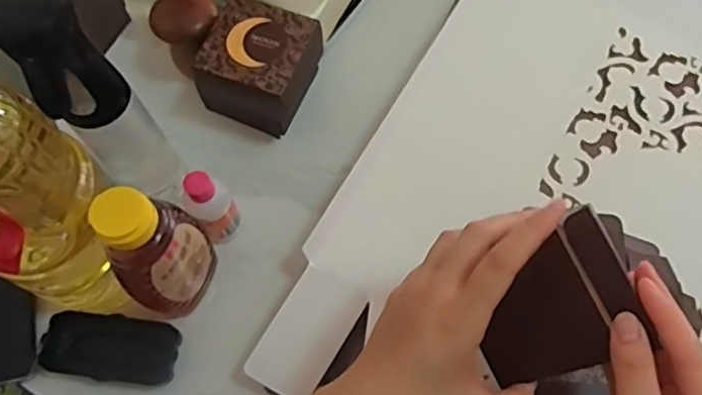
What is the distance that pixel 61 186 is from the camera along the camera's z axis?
1.387 ft

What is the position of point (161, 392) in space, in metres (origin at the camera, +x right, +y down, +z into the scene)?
(-0.159, 0.164, 0.508)

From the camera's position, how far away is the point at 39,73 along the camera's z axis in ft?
1.28

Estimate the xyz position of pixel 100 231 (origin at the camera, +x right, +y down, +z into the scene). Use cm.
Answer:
(-16.8, 2.4, 41.5)

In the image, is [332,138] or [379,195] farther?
[332,138]

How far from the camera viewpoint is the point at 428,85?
0.56 metres

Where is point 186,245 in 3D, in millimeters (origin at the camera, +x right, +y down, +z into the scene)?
(-127, 38, 475)

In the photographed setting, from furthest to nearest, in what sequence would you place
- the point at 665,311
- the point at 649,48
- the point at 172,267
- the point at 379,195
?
the point at 649,48 > the point at 379,195 > the point at 172,267 > the point at 665,311

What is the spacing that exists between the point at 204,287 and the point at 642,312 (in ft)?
1.21

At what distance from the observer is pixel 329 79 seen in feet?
2.09

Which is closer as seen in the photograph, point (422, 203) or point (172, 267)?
point (172, 267)

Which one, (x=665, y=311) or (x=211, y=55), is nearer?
(x=665, y=311)

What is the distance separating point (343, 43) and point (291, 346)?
1.055 feet

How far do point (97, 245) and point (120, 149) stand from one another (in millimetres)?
89

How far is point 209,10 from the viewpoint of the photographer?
0.58 metres

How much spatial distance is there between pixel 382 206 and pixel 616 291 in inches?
9.56

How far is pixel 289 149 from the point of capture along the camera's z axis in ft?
2.02

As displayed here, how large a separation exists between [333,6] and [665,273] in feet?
1.31

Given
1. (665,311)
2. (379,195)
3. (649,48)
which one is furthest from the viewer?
(649,48)

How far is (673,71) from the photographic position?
1.936 ft

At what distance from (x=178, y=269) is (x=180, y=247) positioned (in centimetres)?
2.0

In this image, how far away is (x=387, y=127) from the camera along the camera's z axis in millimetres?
542

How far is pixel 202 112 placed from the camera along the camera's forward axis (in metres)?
0.63
